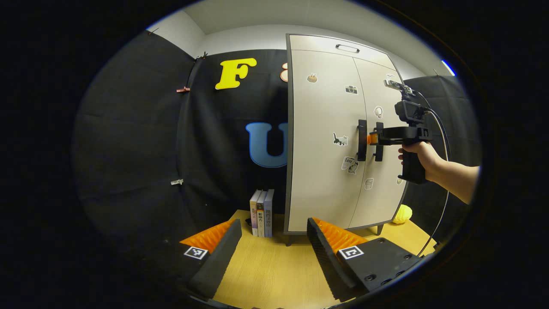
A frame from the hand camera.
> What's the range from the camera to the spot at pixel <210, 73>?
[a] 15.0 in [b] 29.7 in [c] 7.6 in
b
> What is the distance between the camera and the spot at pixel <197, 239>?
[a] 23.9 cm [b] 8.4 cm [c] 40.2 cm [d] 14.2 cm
b
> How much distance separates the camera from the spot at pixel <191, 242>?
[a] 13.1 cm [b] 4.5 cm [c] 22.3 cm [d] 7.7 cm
d
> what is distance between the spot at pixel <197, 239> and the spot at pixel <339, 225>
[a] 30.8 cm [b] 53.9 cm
b
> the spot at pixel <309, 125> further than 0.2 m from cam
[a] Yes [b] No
a
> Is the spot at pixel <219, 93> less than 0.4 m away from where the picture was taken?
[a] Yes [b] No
b
